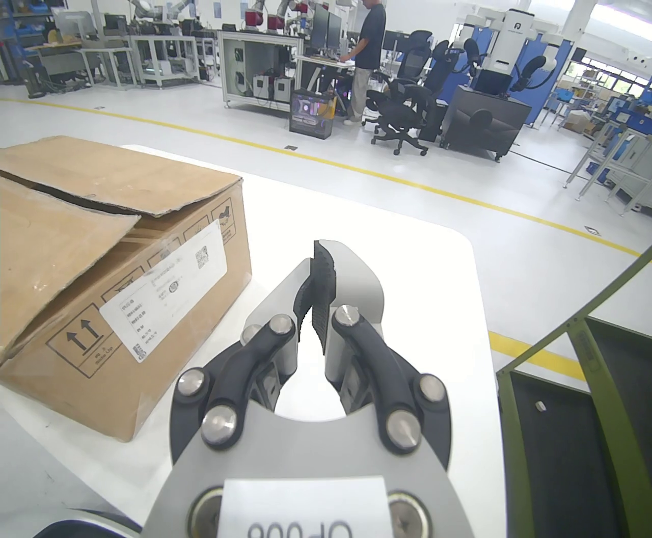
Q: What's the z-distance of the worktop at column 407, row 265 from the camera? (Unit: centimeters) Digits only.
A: 44.9
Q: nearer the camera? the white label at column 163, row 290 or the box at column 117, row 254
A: box
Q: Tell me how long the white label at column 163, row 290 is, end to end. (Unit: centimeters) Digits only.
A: 12.4
